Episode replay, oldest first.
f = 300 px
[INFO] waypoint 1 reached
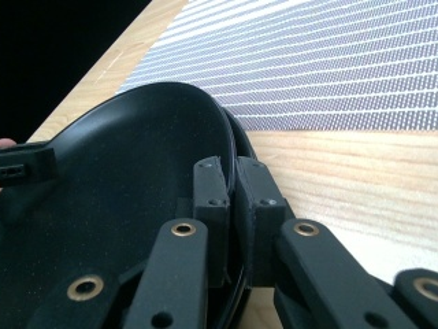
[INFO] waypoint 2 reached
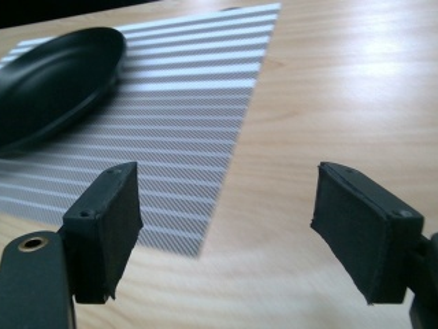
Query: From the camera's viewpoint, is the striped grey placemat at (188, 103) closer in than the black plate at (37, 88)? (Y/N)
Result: Y
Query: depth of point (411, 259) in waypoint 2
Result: I'd estimate 71mm.
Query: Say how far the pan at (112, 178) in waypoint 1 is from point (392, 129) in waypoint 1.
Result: 174mm or so.
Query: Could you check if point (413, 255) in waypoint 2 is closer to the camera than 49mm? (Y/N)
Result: N
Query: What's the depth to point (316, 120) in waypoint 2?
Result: Estimated at 214mm.
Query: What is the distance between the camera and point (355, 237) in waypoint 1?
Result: Somewhere near 128mm.
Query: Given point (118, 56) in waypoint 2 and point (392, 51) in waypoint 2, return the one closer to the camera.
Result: That would be point (392, 51) in waypoint 2.
